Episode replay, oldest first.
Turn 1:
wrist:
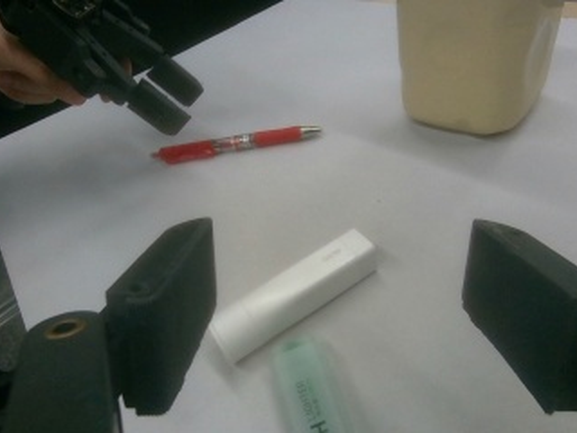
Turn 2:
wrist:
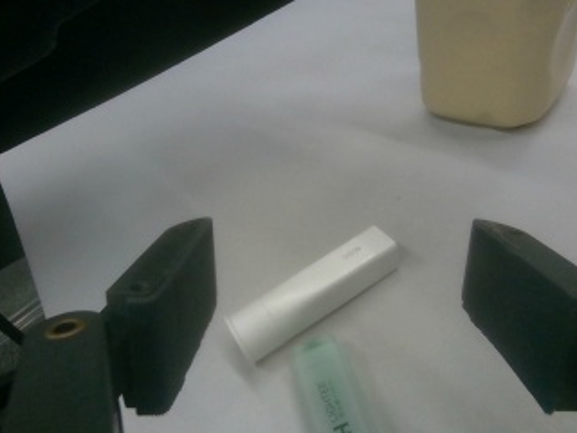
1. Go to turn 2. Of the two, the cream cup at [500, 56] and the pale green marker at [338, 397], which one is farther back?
The cream cup.
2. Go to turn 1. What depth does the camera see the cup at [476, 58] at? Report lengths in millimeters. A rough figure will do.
230 mm.
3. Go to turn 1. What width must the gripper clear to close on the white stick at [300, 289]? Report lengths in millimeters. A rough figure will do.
24 mm.
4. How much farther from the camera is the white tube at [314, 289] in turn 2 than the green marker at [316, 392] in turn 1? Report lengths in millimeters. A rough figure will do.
27 mm.
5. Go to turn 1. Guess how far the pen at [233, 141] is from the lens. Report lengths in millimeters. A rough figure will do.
324 mm.
